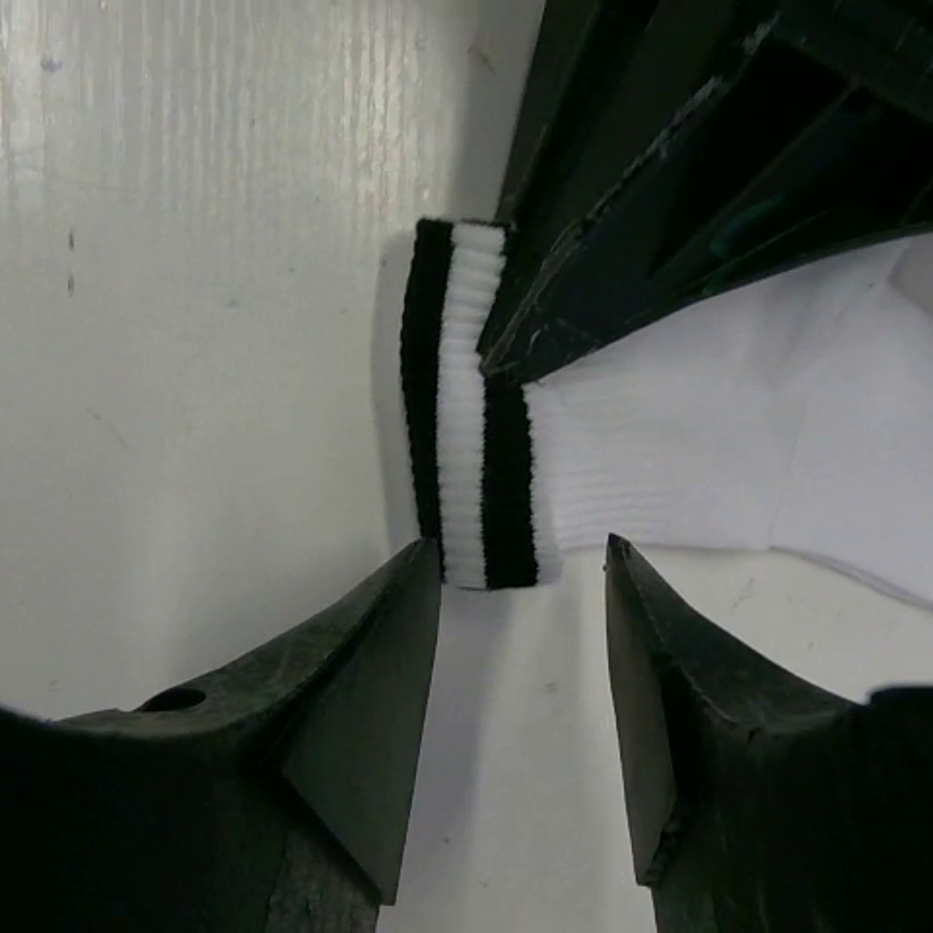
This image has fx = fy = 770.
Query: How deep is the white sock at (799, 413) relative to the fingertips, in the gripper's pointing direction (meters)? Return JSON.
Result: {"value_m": 0.066}
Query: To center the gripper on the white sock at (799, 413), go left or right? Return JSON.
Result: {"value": "right"}
